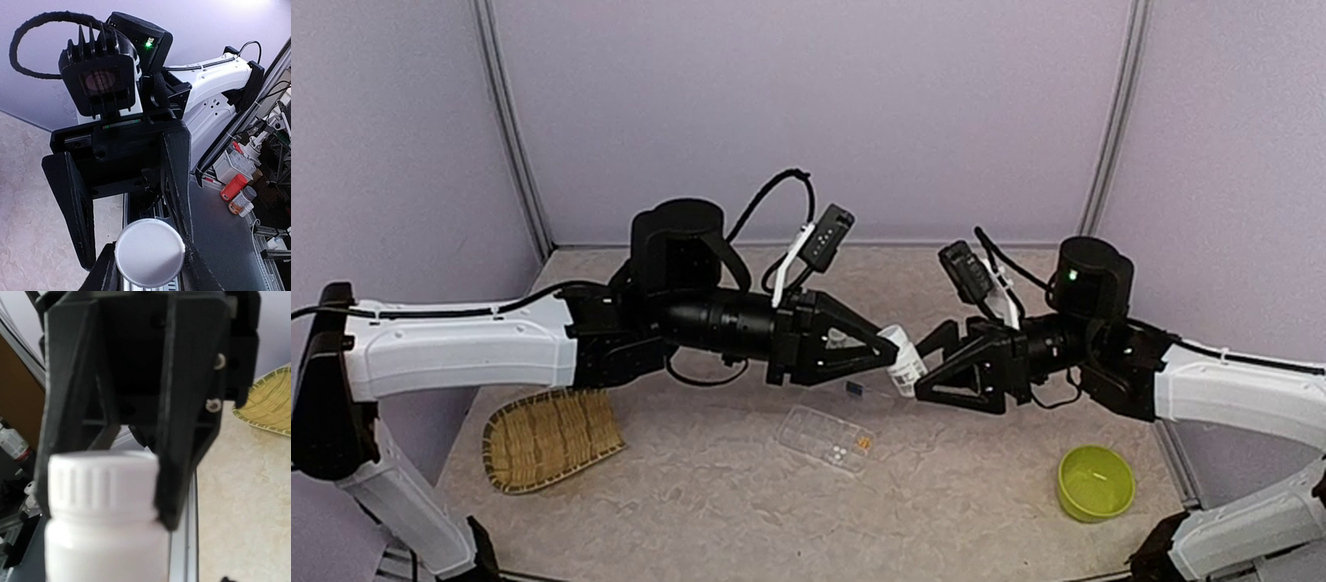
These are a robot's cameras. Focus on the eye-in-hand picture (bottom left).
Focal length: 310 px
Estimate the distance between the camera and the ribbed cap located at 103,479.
Estimated at 6.8cm.
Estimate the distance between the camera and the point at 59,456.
Estimated at 7.9cm.
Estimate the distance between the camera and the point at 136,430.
Estimated at 57.5cm.
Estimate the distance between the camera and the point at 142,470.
Estimated at 7.2cm.
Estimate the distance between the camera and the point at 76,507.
Estimated at 6.8cm.
